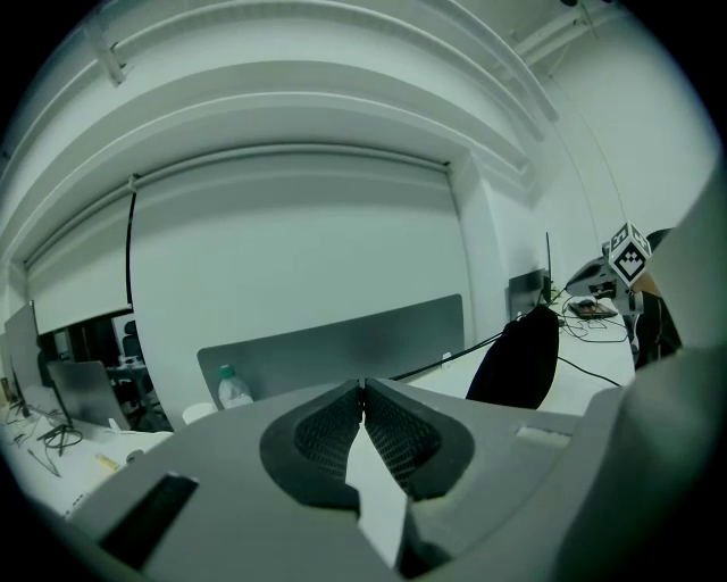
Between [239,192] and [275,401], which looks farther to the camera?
[239,192]

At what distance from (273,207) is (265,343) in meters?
0.53

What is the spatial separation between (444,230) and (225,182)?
1101 mm

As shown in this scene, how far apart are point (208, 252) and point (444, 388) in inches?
36.84

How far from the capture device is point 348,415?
90 mm

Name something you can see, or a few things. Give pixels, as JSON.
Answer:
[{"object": "cord", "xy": [450, 358]}, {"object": "bag", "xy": [520, 360]}]

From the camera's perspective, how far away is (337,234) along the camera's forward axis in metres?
0.68

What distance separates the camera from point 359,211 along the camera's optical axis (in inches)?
28.26

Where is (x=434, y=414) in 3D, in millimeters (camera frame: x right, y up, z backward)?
(30, -52, -61)

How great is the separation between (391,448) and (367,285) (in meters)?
0.66

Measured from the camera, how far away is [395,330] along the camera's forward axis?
18.65 inches

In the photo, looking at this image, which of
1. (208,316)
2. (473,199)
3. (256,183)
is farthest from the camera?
(473,199)

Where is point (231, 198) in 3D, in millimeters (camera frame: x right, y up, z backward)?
(-528, 376, -531)

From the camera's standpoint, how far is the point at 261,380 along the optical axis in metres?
0.35

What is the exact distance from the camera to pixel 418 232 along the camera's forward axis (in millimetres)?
829

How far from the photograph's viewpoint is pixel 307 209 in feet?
2.10

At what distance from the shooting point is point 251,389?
13.40 inches

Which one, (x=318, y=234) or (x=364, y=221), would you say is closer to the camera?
(x=318, y=234)
